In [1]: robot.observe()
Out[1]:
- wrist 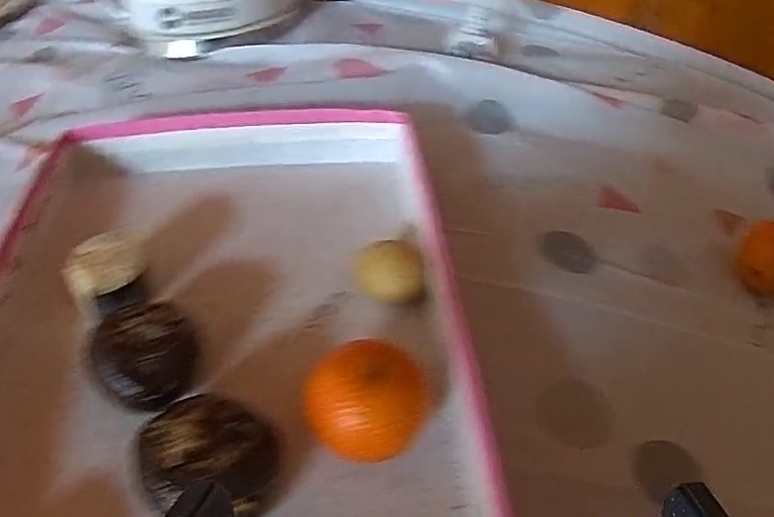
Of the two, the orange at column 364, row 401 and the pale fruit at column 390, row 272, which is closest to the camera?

the orange

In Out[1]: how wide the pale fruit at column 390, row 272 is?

approx. 2.8 cm

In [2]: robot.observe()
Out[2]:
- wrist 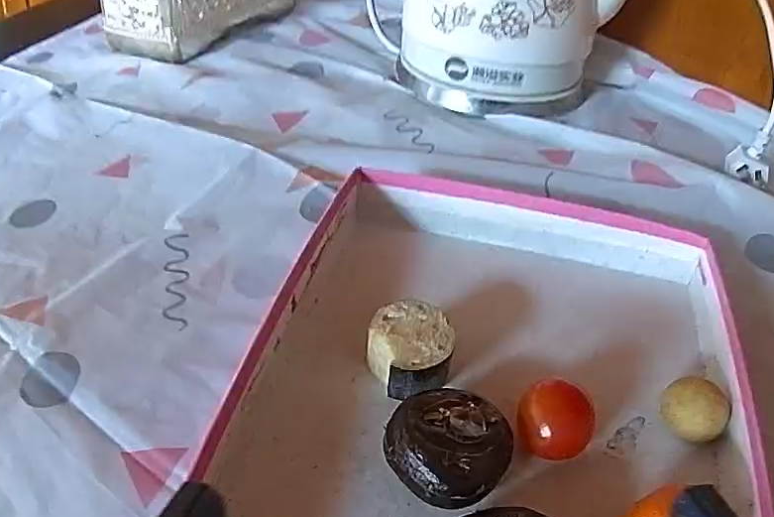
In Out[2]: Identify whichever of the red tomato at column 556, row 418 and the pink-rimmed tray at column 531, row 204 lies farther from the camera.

the pink-rimmed tray

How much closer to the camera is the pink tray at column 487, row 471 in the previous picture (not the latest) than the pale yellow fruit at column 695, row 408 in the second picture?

4.8 cm

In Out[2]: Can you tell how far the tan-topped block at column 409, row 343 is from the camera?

approx. 22.1 cm

